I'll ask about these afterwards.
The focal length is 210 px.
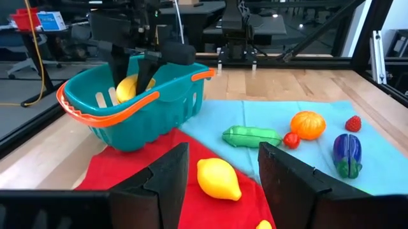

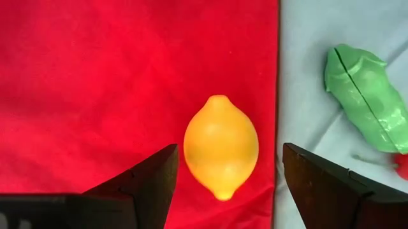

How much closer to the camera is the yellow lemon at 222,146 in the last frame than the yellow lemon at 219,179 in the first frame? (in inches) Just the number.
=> 4.9
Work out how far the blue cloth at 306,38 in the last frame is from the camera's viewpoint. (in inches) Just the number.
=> 5.7
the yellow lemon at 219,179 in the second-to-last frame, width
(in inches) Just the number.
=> 1.9
